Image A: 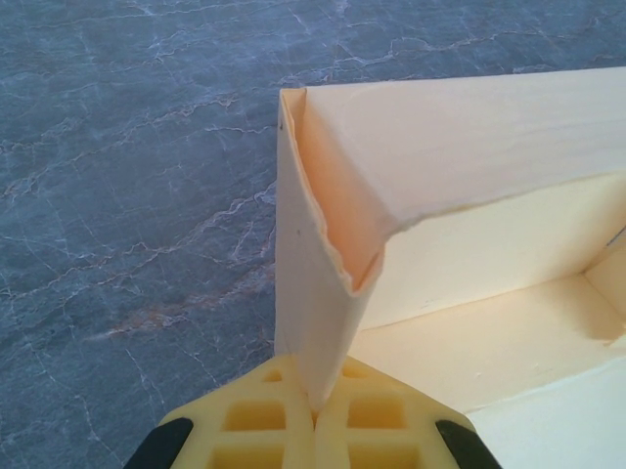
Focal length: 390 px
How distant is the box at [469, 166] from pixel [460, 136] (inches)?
0.5 inches
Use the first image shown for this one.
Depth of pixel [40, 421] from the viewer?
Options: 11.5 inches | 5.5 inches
5.5 inches
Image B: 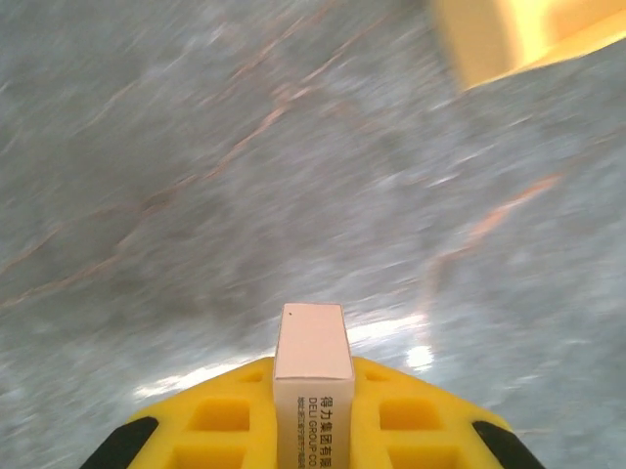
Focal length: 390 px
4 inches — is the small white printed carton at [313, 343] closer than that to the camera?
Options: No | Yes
Yes
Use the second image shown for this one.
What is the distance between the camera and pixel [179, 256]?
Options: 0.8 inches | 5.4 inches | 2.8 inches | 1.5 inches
5.4 inches
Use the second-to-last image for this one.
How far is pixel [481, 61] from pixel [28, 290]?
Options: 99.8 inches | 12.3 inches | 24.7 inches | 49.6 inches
12.3 inches
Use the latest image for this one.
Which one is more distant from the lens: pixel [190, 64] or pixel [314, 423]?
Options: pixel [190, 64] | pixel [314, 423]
pixel [190, 64]
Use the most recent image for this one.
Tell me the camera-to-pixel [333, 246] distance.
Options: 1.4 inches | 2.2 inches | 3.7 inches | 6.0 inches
6.0 inches
